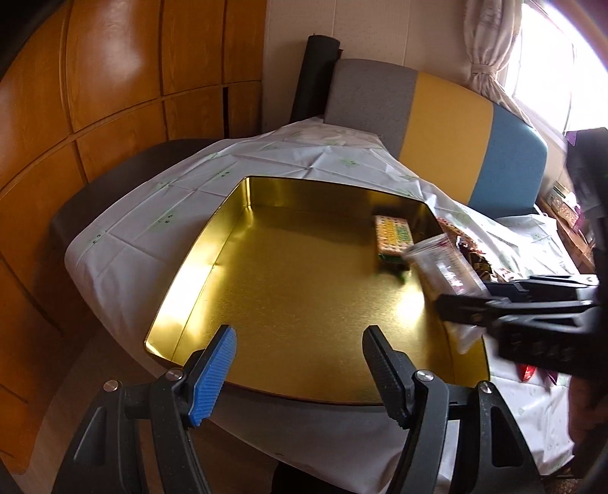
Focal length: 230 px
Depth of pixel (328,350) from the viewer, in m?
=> 0.198 metres
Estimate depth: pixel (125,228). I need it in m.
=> 0.301 metres
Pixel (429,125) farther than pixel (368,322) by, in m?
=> 0.518 metres
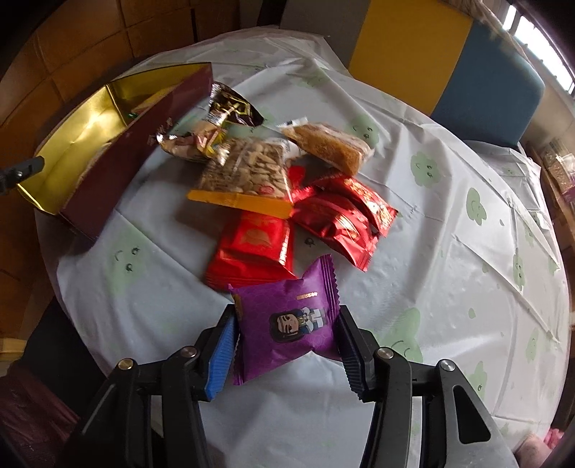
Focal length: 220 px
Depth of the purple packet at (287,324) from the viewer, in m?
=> 0.098 metres
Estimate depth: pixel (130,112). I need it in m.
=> 0.196 metres
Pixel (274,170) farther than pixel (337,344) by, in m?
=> 0.052 metres
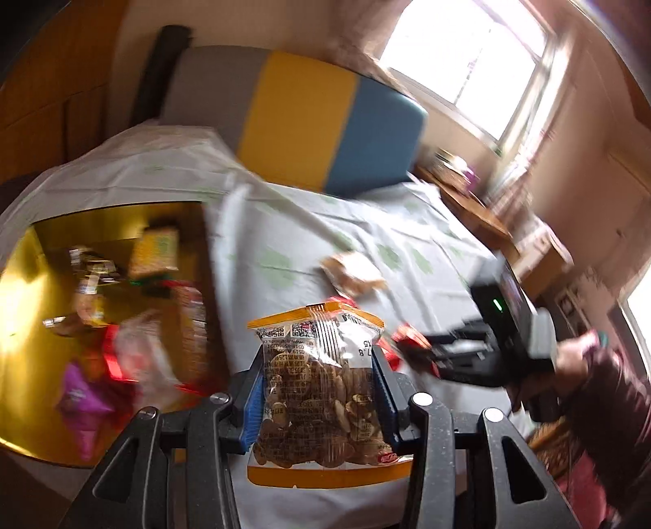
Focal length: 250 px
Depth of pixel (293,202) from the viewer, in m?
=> 0.414 metres
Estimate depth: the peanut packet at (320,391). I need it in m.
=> 0.093 metres
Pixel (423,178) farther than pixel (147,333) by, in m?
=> 0.974 metres
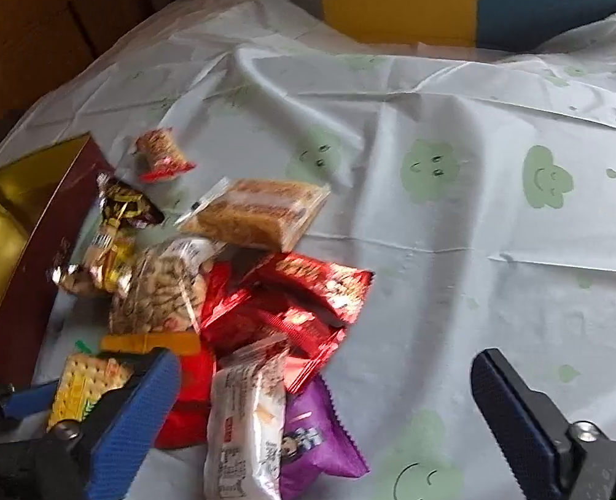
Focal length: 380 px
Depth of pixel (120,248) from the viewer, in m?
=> 0.251 metres
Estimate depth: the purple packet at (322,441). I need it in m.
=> 0.155 metres
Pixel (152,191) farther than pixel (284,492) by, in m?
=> 0.166 metres
